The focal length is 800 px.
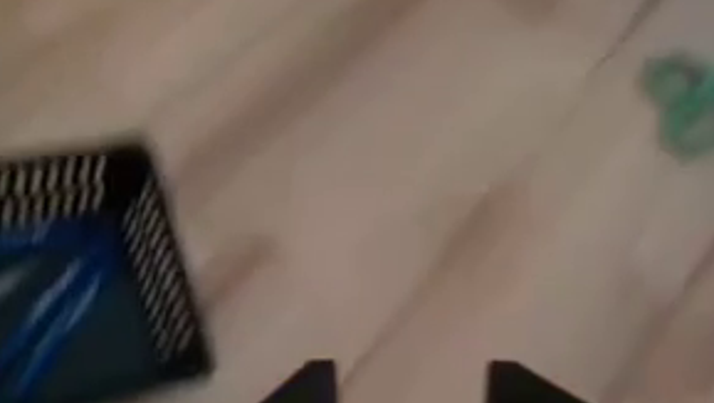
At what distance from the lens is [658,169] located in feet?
1.792

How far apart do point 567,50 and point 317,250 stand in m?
0.241

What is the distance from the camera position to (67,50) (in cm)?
42.1

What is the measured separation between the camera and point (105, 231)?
38.5 cm

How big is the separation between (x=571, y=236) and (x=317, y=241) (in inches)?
6.59

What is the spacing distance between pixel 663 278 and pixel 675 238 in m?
0.032

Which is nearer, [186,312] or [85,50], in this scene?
[186,312]

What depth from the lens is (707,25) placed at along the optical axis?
2.025 feet

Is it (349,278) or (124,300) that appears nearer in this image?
(124,300)

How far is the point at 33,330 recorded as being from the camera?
357 mm

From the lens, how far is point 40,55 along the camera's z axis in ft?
1.358

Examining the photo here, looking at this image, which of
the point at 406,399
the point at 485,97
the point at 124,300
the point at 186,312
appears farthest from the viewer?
the point at 485,97

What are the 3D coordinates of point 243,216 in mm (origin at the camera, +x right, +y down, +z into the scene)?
(-60, 8, 423)

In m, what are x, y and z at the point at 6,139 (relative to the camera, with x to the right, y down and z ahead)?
(-0.171, -0.030, 0.392)

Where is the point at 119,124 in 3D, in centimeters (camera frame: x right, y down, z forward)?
(-12.2, -3.9, 41.6)

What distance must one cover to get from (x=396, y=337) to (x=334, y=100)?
142 millimetres

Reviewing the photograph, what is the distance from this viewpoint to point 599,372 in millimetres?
470

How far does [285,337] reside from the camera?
407mm

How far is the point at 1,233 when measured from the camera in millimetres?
366

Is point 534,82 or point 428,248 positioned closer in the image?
point 428,248

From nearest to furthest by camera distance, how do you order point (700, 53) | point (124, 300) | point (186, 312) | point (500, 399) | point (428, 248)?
point (500, 399) < point (186, 312) < point (124, 300) < point (428, 248) < point (700, 53)

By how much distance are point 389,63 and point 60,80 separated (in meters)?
0.190
